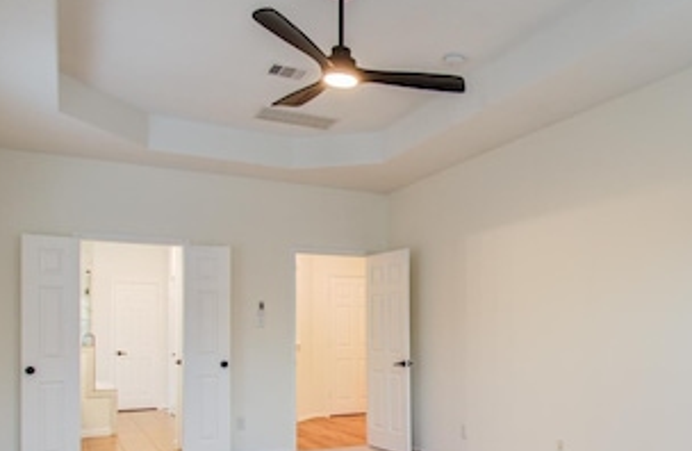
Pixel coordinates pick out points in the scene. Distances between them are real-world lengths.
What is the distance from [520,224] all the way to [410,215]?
1917 mm

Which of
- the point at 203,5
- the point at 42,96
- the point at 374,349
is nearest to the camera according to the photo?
the point at 203,5

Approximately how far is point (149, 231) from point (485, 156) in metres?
3.15

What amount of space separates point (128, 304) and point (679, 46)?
939 cm

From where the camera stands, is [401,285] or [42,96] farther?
[401,285]

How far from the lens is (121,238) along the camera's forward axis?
266 inches

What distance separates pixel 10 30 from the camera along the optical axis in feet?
13.4

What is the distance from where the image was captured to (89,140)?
20.0 feet

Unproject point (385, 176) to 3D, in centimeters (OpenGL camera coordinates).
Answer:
(42, 46, -694)

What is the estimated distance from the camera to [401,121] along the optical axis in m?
6.08

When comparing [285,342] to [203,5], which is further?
[285,342]

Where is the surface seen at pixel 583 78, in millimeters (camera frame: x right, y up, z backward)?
(1456, 895, -4177)

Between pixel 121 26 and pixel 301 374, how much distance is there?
6.20 metres

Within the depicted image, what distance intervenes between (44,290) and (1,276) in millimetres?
325

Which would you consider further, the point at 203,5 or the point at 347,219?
the point at 347,219

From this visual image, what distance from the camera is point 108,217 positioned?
673 centimetres

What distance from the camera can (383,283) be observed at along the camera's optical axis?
722cm

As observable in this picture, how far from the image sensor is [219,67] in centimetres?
515

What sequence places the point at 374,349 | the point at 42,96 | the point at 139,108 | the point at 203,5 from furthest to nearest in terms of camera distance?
the point at 374,349
the point at 139,108
the point at 42,96
the point at 203,5

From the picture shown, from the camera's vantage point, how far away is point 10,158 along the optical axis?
21.4ft

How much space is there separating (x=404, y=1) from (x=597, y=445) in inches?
119

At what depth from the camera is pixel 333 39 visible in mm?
4560

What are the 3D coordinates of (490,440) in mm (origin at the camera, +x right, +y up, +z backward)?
(1214, -1815, -5600)
